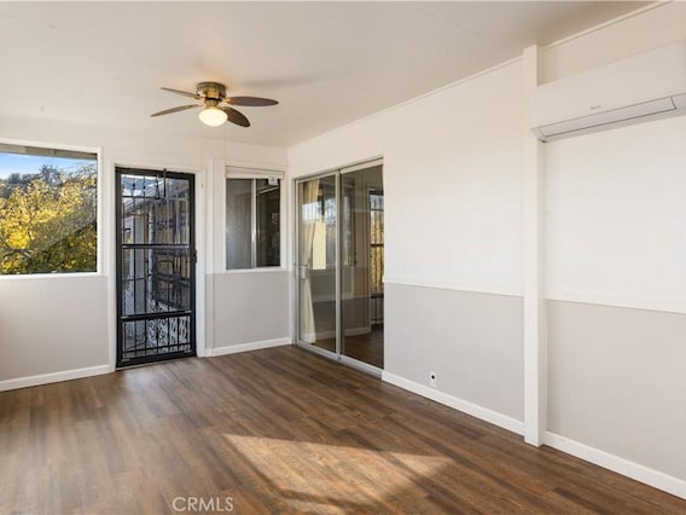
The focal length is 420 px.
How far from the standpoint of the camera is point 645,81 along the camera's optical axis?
2126 millimetres

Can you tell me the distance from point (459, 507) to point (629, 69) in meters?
2.45

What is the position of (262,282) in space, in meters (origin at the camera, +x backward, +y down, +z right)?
(-5.56, 0.32, -1.04)

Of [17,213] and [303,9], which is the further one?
[17,213]

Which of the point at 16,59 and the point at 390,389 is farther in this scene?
the point at 390,389

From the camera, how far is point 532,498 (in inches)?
86.8

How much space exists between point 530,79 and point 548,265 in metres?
1.23

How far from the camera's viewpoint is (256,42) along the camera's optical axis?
8.90ft

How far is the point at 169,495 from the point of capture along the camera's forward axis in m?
2.33

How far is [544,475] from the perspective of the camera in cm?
241

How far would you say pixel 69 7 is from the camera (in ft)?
7.62

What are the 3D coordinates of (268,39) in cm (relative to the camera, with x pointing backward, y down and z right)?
(-267, -136, -46)

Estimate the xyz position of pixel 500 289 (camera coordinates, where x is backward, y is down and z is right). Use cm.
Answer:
(-306, 23, 115)

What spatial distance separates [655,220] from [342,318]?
10.9ft

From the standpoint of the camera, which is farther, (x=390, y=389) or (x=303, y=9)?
(x=390, y=389)

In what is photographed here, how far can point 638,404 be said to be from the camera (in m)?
2.36

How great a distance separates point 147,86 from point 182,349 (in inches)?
120

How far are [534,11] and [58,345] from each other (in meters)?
4.96

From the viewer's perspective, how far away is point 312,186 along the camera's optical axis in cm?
544

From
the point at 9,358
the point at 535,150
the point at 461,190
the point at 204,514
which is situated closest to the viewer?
the point at 204,514

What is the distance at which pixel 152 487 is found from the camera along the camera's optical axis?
2404 mm

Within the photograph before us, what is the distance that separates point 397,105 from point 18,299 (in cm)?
405

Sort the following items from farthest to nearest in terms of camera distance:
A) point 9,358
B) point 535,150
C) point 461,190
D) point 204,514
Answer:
point 9,358 → point 461,190 → point 535,150 → point 204,514
